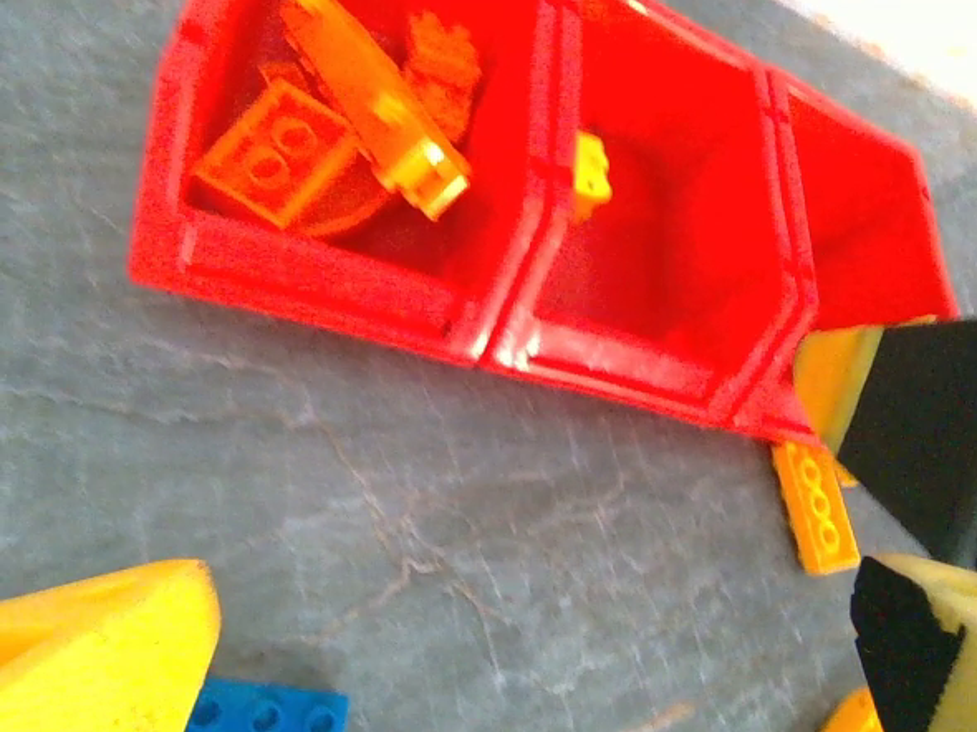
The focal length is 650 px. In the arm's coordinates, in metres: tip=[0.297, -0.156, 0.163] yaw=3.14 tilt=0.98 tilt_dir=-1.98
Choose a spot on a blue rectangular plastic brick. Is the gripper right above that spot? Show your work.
Blue rectangular plastic brick: pixel (234, 712)
Going straight down, the gripper lands at: (304, 618)
Offset right in the image ≈ -0.020 m
Offset up in the image ≈ -0.026 m
Image right, in the arm's axes = (cos(yaw), sin(yaw)) = (cos(3.14), sin(3.14)) = (-1.000, 0.002)
Image up, in the arm's axes = (-sin(yaw), cos(yaw)) = (-0.002, -1.000)
Move = offset right × image right + offset up × image up = -0.020 × (-1.000, 0.002) + (-0.026) × (-0.002, -1.000) = (0.020, 0.026) m
Target = tip + move = (0.297, -0.156) + (0.020, 0.026) = (0.317, -0.130) m
Length of the move = √(0.020² + 0.026²) = 0.033 m
Lined up (within 0.02 m)? 0.033 ≥ 0.02, so no
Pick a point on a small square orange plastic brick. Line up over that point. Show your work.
Small square orange plastic brick: pixel (274, 164)
Going straight down, the gripper lands at: (304, 618)
Offset right in the image ≈ -0.037 m
Offset up in the image ≈ 0.142 m
Image right, in the arm's axes = (cos(yaw), sin(yaw)) = (cos(3.14), sin(3.14)) = (-1.000, 0.002)
Image up, in the arm's axes = (-sin(yaw), cos(yaw)) = (-0.002, -1.000)
Move = offset right × image right + offset up × image up = -0.037 × (-1.000, 0.002) + 0.142 × (-0.002, -1.000) = (0.037, -0.142) m
Target = tip + move = (0.297, -0.156) + (0.037, -0.142) = (0.334, -0.298) m
Length of the move = √(0.037² + (-0.142)²) = 0.147 m
Already lined up (within 0.02 m)? 0.147 ≥ 0.02, so no
